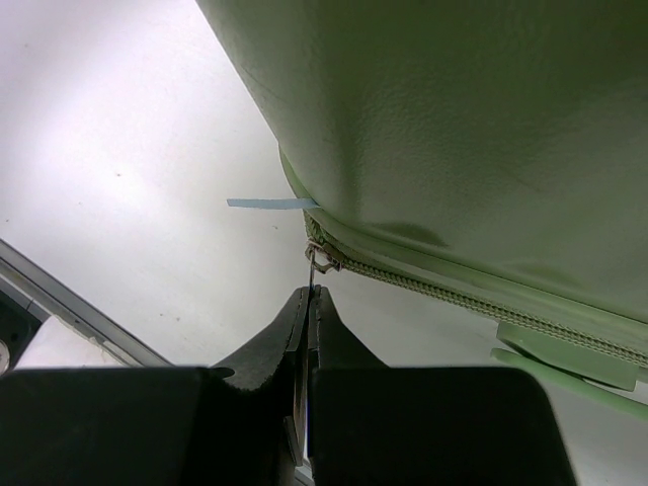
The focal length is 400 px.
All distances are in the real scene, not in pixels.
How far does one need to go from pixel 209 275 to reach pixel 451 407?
0.848 ft

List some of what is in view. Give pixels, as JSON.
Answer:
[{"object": "small blue strip", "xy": [271, 203]}]

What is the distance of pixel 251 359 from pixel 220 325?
192 mm

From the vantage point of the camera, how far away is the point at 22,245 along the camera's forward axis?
31.5 cm

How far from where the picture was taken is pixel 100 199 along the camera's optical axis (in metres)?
0.307

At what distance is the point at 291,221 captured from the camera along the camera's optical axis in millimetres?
271

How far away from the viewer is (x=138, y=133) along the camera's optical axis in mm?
312

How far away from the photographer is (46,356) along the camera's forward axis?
0.926ft

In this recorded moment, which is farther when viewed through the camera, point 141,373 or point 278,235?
point 278,235

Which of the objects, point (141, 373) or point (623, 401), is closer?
point (141, 373)

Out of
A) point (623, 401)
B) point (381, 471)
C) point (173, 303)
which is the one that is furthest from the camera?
point (173, 303)

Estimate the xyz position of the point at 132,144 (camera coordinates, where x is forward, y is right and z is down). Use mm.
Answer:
(312, -146, -74)

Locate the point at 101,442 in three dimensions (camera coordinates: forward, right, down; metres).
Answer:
(0.030, -0.017, 0.016)

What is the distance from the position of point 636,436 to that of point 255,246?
0.241 meters

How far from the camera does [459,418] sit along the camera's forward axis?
0.104 ft

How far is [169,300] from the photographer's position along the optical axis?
10.90 inches

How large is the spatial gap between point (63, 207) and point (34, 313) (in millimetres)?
83

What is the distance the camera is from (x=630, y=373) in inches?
7.57
